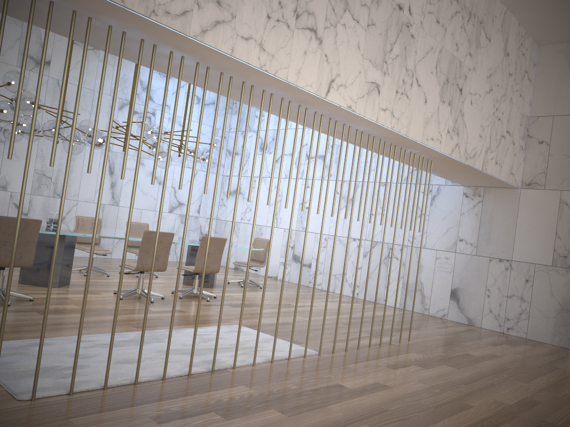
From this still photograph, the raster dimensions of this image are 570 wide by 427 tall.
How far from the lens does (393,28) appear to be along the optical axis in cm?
521

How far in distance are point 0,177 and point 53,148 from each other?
315 inches

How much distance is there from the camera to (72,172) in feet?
35.6

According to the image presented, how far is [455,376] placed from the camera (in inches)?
201

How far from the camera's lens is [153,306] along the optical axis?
261 inches

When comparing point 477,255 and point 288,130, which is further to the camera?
point 288,130

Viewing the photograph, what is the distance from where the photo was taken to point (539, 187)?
8.30 meters

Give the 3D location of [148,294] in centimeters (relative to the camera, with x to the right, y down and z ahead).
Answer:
(-100, 60, 362)

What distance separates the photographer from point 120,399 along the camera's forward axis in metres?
3.30

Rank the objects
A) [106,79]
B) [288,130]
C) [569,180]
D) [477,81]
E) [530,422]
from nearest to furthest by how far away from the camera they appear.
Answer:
[530,422]
[477,81]
[569,180]
[106,79]
[288,130]

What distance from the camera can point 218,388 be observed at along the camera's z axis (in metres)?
3.76

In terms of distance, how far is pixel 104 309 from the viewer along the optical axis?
5.98 metres

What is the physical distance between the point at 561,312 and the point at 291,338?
209 inches

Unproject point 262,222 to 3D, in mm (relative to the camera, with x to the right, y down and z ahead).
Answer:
(-579, 236, 12673)

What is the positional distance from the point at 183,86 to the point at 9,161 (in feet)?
15.3

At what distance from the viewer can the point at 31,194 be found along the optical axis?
1028 cm

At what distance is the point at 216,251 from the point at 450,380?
4046mm

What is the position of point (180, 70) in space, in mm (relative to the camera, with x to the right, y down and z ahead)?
(-779, -1061, 3667)

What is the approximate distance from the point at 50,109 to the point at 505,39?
880cm

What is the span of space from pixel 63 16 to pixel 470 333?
7.21 m

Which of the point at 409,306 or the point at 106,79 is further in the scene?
the point at 106,79

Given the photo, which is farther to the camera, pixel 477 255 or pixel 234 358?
pixel 477 255

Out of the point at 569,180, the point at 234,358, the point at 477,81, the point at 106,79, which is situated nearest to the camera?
the point at 234,358
